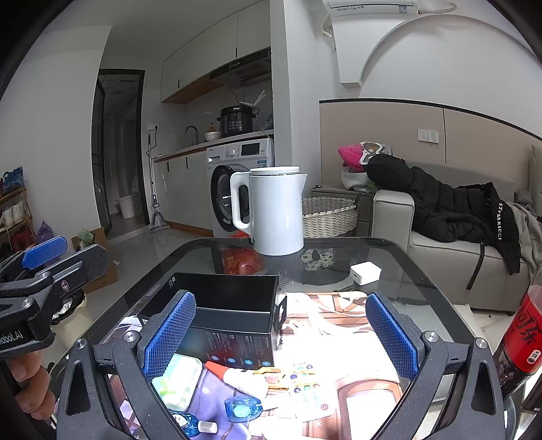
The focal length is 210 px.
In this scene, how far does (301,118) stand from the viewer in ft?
4.094

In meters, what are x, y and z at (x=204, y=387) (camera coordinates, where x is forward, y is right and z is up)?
(0.187, -0.091, -0.182)

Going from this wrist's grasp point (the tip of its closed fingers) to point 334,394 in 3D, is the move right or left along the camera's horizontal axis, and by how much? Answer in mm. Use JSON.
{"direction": "right", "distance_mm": 59}

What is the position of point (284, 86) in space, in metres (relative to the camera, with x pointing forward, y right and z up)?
(1.059, 0.021, 0.928)

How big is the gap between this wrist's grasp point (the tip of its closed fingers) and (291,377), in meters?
0.154

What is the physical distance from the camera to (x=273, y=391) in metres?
0.187

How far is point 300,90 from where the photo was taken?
1159mm

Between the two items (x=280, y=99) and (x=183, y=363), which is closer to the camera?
(x=183, y=363)

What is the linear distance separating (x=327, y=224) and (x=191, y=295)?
3.120 feet

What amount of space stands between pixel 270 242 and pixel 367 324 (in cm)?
32.3

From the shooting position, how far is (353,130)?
1.420 metres

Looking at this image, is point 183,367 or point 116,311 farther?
point 116,311

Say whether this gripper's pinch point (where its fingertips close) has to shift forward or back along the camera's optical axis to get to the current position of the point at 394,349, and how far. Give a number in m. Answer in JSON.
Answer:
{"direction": "back", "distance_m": 0.058}

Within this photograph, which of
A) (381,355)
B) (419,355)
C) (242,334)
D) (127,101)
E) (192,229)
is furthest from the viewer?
(127,101)

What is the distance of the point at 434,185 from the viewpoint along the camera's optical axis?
0.924m

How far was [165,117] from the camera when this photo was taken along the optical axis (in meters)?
2.099

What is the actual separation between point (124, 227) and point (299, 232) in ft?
9.066

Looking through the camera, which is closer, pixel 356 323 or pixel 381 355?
pixel 381 355

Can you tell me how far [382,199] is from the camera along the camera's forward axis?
0.813 m

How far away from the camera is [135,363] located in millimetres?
48

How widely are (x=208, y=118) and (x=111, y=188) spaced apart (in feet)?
7.548

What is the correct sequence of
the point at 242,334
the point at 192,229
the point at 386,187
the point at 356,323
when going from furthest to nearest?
the point at 192,229 → the point at 386,187 → the point at 356,323 → the point at 242,334

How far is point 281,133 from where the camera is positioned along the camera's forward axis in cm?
118.5

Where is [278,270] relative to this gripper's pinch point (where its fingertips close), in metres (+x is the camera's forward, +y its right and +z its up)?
(0.334, -0.006, -0.045)

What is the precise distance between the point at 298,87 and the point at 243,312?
55.29 inches

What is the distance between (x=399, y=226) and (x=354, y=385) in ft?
2.507

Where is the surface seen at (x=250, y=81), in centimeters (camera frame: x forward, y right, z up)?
(169.1, -30.6, 156.9)
